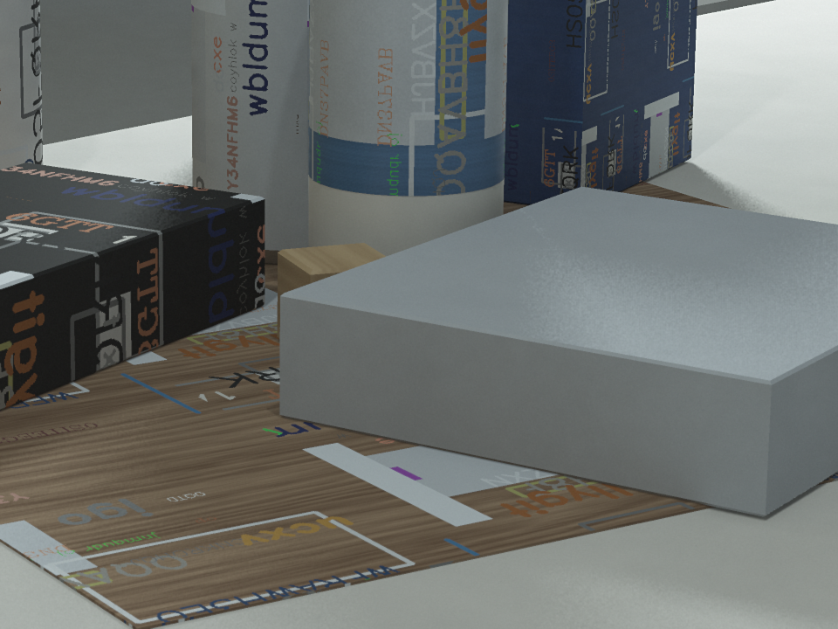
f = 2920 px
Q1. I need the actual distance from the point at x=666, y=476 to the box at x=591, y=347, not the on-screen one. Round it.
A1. 4 centimetres

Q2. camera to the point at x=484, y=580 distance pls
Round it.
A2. 67 centimetres

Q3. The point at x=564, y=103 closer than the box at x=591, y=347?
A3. no

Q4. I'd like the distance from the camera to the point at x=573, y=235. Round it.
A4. 84 centimetres

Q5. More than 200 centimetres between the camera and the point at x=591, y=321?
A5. no

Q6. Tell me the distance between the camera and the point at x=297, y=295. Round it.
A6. 77 centimetres

